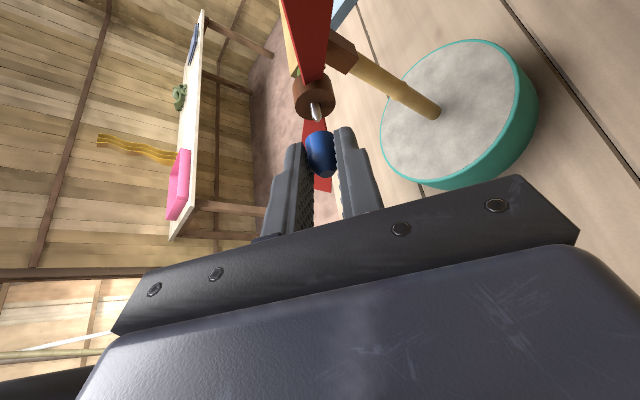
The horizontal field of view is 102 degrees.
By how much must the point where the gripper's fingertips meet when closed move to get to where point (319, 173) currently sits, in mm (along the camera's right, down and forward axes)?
(-2, 15, -12)

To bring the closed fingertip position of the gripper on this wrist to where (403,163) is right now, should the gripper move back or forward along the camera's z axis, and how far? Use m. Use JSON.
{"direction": "forward", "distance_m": 0.185}

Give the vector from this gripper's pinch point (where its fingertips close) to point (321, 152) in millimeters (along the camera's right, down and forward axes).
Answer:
(-1, 4, -15)

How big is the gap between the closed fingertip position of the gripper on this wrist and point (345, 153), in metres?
0.036

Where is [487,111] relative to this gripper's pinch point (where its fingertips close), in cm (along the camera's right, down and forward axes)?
(16.9, -6.1, 11.2)

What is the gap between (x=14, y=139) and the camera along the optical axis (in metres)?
1.828

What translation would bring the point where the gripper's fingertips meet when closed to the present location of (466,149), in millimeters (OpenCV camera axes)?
(154, -24, 123)

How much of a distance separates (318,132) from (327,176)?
0.025m

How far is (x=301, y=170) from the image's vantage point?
0.128 metres

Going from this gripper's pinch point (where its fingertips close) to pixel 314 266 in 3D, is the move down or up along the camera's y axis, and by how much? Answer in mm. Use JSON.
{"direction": "down", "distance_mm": 45}

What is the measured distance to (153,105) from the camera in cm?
256.2

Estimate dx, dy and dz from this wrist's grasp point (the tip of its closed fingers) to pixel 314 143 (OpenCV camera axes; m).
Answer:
(-0.005, -0.001, -0.012)

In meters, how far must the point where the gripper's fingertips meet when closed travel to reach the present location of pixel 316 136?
0.012

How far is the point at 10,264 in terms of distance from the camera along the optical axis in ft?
5.163

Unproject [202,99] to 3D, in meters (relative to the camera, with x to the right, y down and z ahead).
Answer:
(-1.331, -1.138, 2.948)

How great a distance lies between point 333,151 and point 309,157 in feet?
0.044

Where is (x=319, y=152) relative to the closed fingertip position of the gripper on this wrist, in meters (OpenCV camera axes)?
(-0.002, 0.004, -0.015)

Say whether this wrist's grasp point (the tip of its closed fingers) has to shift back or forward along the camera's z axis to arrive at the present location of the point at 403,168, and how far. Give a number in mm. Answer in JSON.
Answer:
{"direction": "forward", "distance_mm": 184}

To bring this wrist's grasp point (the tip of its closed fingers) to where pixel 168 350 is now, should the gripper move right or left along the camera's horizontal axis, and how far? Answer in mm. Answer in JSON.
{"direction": "left", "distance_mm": 35}

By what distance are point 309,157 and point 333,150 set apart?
0.014 metres
